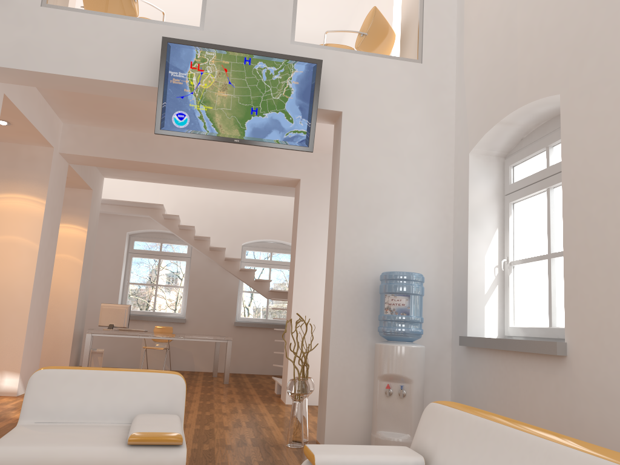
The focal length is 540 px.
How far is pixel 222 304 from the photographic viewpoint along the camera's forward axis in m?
10.8

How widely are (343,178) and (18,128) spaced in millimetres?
3822

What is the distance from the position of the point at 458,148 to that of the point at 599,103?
6.29 ft

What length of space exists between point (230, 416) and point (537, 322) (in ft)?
10.6

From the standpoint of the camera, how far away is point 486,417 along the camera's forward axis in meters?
2.31

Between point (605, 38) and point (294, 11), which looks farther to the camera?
point (294, 11)

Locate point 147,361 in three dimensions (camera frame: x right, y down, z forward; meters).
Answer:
(-3.01, 2.38, 9.94)

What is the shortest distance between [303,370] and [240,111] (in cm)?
237

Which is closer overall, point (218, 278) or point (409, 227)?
point (409, 227)

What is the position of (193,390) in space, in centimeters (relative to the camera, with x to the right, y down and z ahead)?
(-167, 226, 770)

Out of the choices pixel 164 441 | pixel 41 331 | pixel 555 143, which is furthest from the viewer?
pixel 41 331

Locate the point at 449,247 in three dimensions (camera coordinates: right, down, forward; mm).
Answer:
(1297, 138, 4988)

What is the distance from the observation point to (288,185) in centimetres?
778

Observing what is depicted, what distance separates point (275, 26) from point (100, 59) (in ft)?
5.25

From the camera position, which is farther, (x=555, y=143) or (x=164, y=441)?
(x=555, y=143)

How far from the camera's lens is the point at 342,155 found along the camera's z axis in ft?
16.2

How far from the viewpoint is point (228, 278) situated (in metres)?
10.9

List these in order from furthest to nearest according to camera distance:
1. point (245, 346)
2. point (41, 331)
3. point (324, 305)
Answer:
1. point (245, 346)
2. point (41, 331)
3. point (324, 305)

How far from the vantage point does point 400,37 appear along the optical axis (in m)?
5.27

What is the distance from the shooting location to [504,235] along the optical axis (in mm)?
4770

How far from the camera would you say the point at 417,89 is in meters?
5.19

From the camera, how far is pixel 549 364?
3.42 m

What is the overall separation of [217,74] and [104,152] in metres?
3.01
